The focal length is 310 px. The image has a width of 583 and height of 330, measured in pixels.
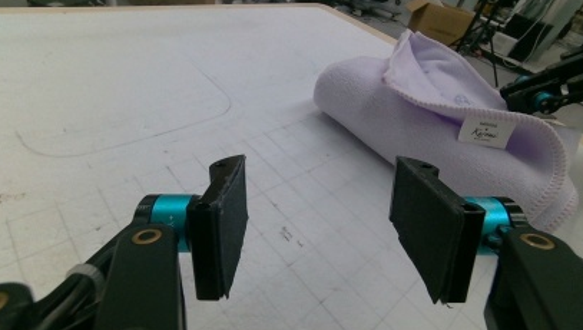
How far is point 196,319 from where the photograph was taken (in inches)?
5.21

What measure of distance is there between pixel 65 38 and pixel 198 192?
0.749 ft

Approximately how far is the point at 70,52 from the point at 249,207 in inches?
8.87

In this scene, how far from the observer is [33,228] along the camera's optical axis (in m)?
0.15

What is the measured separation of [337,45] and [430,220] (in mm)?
396

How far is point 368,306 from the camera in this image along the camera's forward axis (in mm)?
154

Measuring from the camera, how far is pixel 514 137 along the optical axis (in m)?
0.19

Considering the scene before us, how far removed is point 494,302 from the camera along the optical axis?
68 mm

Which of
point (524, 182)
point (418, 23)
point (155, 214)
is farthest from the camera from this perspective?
point (418, 23)

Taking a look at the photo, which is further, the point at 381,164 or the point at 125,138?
the point at 381,164

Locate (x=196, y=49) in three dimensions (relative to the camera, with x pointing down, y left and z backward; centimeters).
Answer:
(-12.1, 10.0, -32.6)

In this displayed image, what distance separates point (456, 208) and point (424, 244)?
0.02 metres

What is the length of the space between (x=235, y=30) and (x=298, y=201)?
0.28 metres

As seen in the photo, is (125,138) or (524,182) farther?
(125,138)

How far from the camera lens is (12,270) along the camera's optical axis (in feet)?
0.43

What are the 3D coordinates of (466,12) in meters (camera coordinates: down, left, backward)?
(-1.212, -1.387, -2.457)

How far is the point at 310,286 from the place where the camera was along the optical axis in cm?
15.5

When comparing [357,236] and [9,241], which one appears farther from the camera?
[357,236]

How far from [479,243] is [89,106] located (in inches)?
9.70

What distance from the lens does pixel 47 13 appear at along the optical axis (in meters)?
0.31

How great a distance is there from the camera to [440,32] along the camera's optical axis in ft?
8.31

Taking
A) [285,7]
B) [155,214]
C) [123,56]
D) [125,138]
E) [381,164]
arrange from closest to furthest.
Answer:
1. [155,214]
2. [125,138]
3. [381,164]
4. [123,56]
5. [285,7]

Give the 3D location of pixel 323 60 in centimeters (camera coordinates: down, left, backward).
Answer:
(-12.6, -3.8, -37.7)
